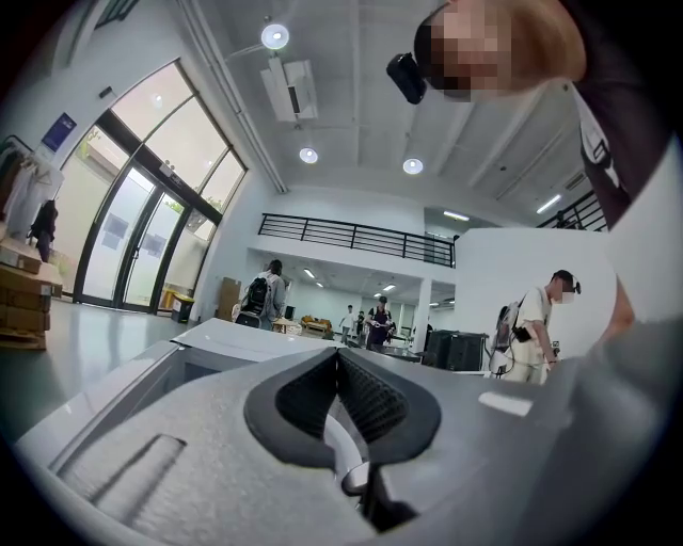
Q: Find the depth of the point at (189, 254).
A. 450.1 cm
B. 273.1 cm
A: B.
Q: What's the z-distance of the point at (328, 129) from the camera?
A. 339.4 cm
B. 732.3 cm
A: A.
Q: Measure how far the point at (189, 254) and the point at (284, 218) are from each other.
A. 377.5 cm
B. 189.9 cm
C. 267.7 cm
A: C.
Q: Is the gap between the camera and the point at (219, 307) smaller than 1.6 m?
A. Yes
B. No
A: B.
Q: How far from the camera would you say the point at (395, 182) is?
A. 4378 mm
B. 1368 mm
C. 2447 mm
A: A.
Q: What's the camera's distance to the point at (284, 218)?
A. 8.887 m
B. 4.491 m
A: B.
